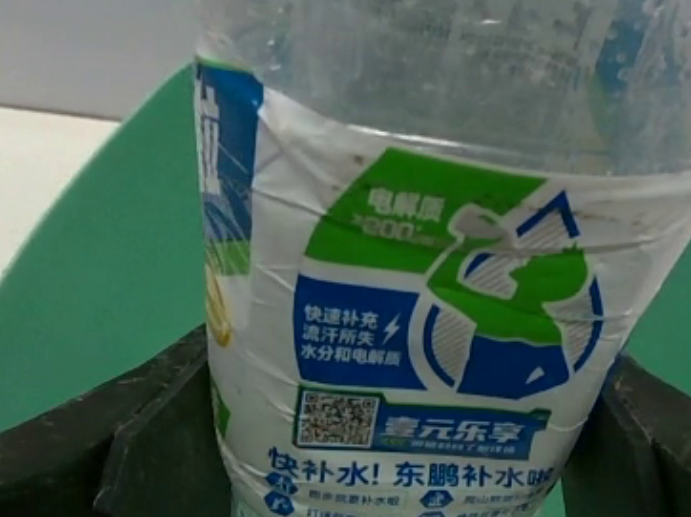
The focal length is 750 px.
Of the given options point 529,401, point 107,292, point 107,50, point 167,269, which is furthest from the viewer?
point 107,50

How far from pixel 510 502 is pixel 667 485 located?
41 millimetres

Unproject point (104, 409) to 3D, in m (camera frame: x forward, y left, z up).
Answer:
(0.098, 0.030, -0.019)

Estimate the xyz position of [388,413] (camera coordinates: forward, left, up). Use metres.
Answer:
(0.097, -0.006, -0.020)

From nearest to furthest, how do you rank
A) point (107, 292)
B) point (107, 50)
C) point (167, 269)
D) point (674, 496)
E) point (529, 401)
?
point (674, 496), point (529, 401), point (107, 292), point (167, 269), point (107, 50)

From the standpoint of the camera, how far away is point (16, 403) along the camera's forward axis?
0.223 m

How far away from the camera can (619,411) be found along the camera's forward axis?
9.0cm

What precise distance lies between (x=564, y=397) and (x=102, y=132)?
19.22 inches

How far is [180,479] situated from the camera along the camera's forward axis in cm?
10.1

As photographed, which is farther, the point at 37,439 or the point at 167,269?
the point at 167,269

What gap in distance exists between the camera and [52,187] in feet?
1.689

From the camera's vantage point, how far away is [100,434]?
8.8cm

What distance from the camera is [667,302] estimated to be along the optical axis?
0.246m

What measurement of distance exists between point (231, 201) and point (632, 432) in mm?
52

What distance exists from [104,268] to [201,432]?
0.495 ft

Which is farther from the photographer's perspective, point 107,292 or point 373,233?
point 107,292

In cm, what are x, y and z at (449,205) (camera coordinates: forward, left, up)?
(7.8, -1.1, 0.6)

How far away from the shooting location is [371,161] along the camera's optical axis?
76 mm

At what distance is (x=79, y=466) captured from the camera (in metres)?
0.077

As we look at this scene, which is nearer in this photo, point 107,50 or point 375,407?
point 375,407

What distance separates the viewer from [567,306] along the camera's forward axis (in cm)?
8.6

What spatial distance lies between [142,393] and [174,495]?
0.045ft
